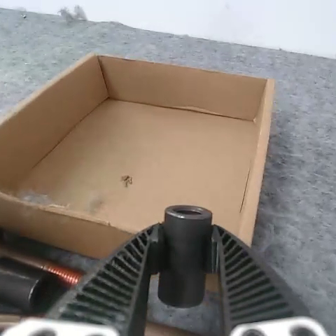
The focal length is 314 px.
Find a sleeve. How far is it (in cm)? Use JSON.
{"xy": [185, 269], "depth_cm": 11.2}
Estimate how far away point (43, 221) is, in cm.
15.4
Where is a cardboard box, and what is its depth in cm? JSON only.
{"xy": [184, 90], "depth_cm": 26.2}
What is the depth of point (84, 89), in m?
0.251
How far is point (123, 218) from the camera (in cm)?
18.9
